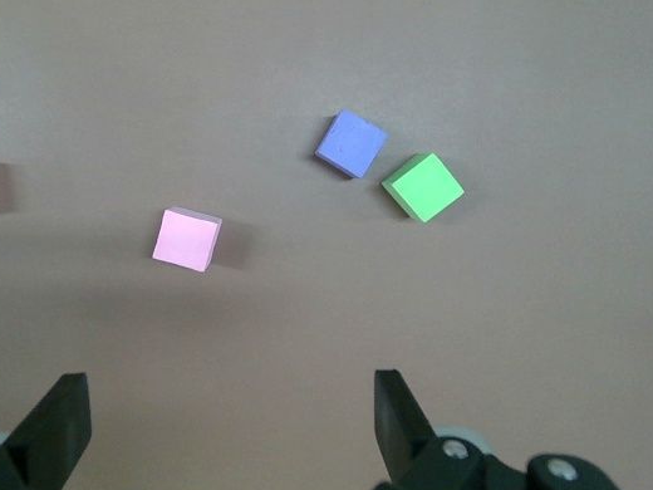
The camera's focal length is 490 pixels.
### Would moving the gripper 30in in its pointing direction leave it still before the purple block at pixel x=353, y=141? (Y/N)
N

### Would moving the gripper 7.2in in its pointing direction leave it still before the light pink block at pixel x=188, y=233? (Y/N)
Y

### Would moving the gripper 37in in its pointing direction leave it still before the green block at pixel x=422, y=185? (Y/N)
N

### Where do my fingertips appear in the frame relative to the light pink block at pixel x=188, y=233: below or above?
below

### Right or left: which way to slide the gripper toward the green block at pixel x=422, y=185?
right

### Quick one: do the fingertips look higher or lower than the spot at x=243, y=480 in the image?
higher

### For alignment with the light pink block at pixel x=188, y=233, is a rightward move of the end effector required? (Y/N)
N

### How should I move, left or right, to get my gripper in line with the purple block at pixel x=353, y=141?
right

